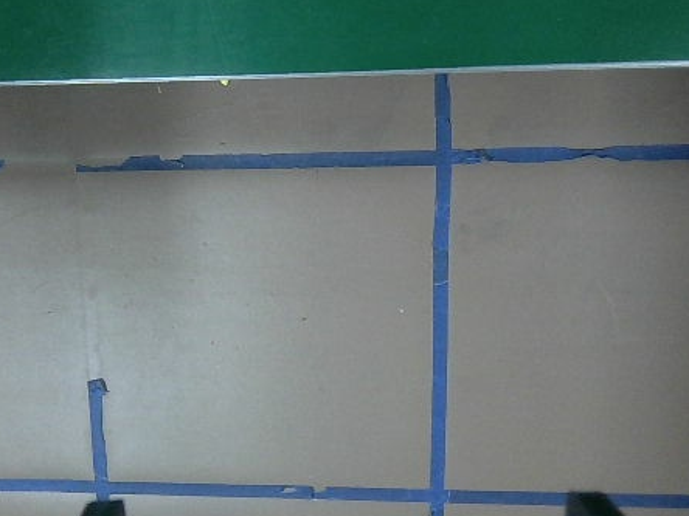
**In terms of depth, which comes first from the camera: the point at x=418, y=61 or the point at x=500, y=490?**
point at x=418, y=61

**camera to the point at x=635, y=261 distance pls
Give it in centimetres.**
49.2

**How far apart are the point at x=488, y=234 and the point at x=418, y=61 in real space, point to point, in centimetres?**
14.2

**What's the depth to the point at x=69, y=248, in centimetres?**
50.0

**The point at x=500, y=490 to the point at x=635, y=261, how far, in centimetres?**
18.6

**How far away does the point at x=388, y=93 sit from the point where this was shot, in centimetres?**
47.7

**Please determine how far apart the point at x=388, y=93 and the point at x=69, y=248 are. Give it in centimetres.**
24.9

